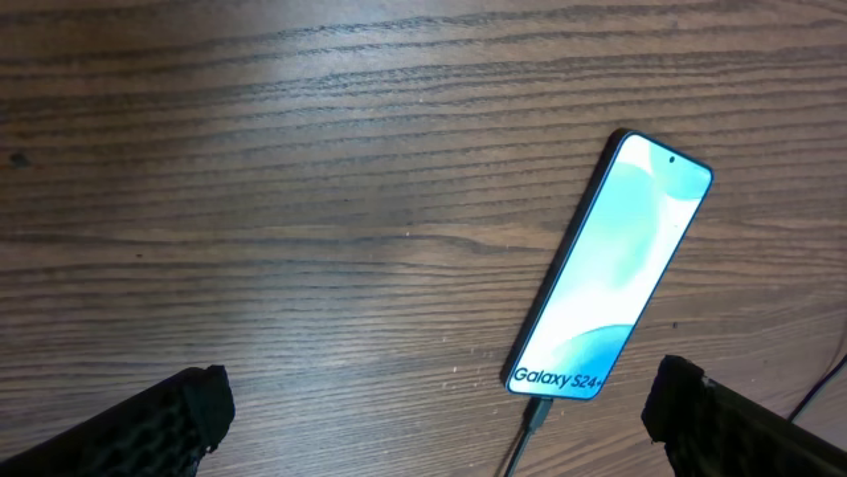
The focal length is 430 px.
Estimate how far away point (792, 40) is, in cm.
23.7
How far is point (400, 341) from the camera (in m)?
0.22
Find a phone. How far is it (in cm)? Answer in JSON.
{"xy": [651, 183], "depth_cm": 22.7}
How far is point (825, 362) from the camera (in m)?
0.39
